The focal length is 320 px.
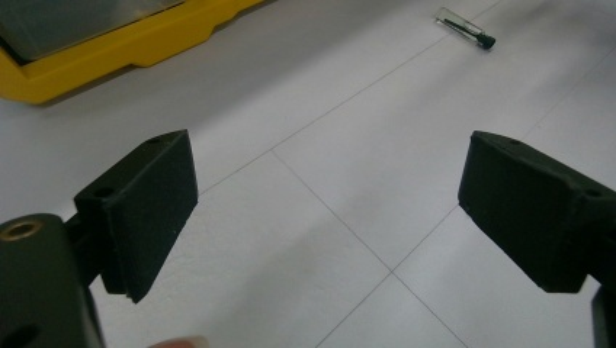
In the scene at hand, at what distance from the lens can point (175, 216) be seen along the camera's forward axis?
8.9cm

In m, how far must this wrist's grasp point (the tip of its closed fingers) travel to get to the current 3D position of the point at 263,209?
0.065

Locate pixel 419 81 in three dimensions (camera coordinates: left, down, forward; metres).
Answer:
(-0.077, -0.064, 0.218)

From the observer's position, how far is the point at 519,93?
214 mm

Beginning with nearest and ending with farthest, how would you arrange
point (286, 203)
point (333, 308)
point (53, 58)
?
point (333, 308) < point (286, 203) < point (53, 58)

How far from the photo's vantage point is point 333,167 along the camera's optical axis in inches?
6.97

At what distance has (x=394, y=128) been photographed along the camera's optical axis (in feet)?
0.636

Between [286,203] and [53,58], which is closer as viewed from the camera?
[286,203]

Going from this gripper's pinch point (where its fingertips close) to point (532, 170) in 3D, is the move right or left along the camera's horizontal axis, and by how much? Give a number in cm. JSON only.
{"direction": "right", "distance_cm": 4.6}

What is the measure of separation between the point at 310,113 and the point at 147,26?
0.121m

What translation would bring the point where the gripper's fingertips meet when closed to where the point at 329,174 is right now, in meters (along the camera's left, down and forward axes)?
(-0.007, 0.005, 0.066)

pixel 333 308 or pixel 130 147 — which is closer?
pixel 333 308

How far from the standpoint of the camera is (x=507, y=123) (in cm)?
19.8

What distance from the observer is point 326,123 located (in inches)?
7.64

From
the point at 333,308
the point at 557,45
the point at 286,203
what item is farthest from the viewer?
the point at 557,45

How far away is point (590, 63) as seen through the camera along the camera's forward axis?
23.4 cm

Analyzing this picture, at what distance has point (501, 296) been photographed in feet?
0.463

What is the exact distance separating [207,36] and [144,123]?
86 millimetres

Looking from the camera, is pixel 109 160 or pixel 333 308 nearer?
pixel 333 308

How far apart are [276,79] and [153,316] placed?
15.6 centimetres

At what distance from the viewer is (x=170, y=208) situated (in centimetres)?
8.7

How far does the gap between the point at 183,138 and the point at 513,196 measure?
3.59 inches

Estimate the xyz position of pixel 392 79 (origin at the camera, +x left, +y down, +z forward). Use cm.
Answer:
(-5.9, -6.6, 21.8)

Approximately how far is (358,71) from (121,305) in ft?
0.634

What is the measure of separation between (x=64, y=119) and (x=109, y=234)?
17.0 centimetres

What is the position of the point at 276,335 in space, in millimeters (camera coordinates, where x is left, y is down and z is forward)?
(13, 67, 130)

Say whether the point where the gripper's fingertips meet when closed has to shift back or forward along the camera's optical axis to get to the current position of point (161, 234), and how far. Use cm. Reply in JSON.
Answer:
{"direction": "back", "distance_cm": 2.6}
